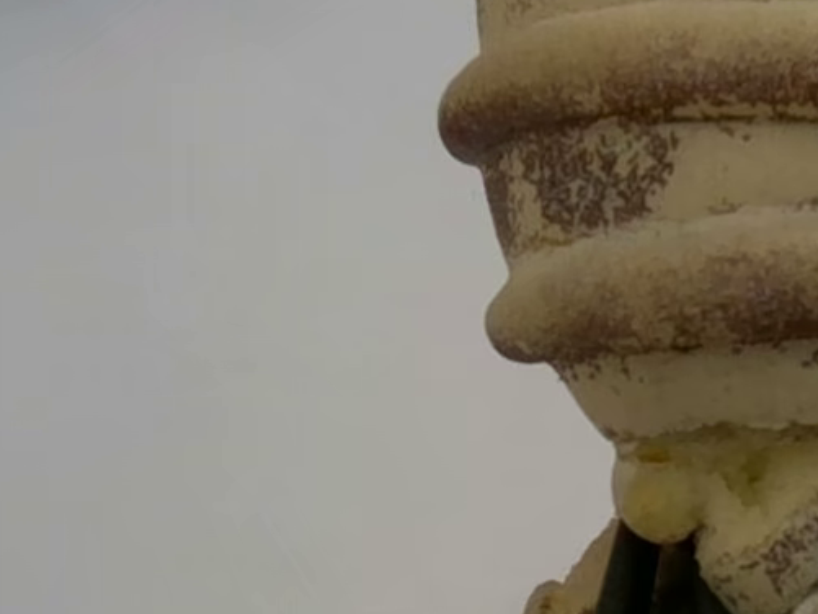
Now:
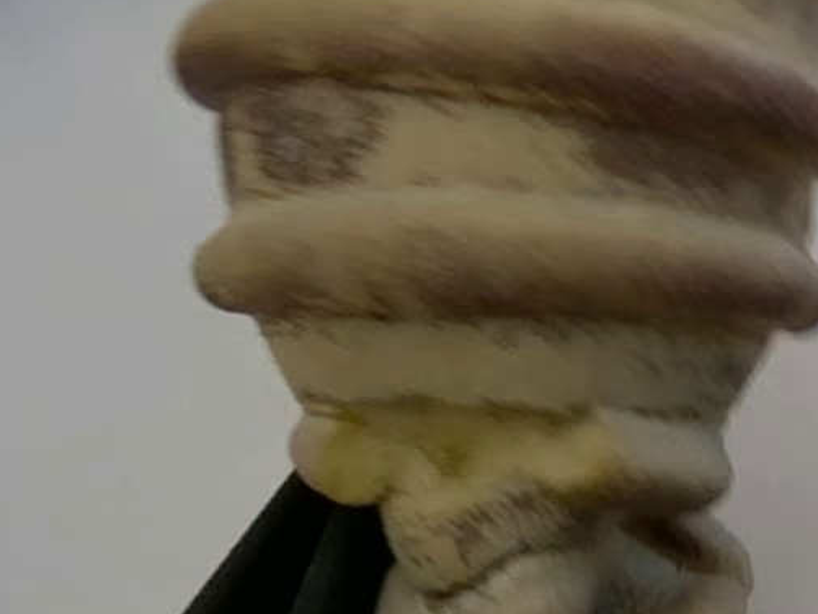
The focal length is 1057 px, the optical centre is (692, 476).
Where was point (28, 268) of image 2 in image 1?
[79, 251]
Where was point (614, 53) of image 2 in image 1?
moved
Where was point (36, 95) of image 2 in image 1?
[91, 86]
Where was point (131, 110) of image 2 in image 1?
[183, 113]
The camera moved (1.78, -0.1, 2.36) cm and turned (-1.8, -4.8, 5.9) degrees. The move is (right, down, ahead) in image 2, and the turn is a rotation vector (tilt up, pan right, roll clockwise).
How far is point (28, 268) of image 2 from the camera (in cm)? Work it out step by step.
Same point in image 1: (79, 251)
Lens distortion: small
Without the rotation = (79, 251) rotated by (1.8, 4.8, -5.9) degrees = (168, 284)
Shift in x = 168 - 28 = 140 px
Pixels from centre = 168 - 692 = -524 px
Depth = (focal length * move right - pixels from centre * move ahead) / shift = (1057 * 1.78 - (-524) * 2.36) / 140 = (1881.46 - (-1236.64)) / 140 = 3118.1 / 140 = 22.3 cm
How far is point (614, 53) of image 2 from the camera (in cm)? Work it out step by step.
Same point in image 1: it moved, so can't triangulate
Depth by eye ≈ 7.8 cm
